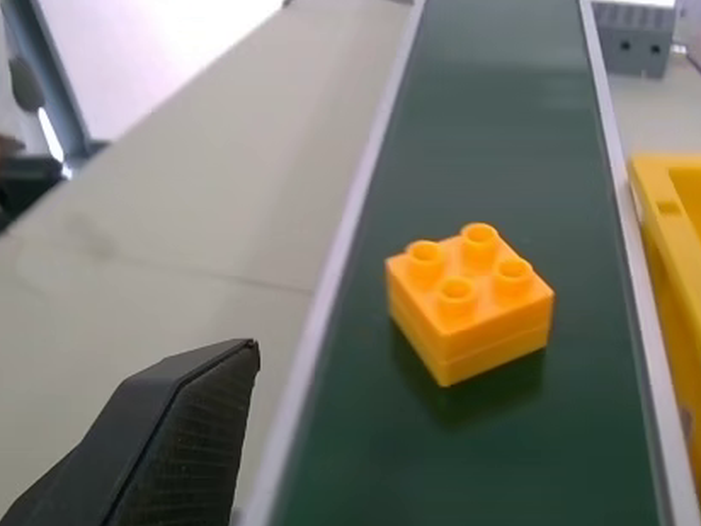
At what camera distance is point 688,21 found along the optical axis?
477mm

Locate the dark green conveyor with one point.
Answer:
(501,99)

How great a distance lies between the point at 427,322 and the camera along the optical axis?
0.142m

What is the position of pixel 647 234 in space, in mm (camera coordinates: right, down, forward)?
(92, -9, 202)

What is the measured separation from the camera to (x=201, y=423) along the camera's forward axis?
0.081 metres

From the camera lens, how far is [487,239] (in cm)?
15.5

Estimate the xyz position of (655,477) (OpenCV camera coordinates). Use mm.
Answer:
(61, 43, 127)

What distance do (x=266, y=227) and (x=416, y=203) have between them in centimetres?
15.3

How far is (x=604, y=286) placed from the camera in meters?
0.178

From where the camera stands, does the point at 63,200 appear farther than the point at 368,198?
Yes

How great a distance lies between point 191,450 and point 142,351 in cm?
22.8

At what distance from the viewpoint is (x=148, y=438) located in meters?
0.068

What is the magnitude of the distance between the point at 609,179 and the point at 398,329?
0.103 meters

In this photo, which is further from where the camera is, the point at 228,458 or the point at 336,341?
the point at 336,341

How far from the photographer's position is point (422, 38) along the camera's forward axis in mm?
342

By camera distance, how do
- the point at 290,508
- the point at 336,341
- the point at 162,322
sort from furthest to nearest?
1. the point at 162,322
2. the point at 336,341
3. the point at 290,508

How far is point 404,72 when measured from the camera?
304 mm

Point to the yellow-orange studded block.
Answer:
(470,302)

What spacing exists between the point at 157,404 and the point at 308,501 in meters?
0.068
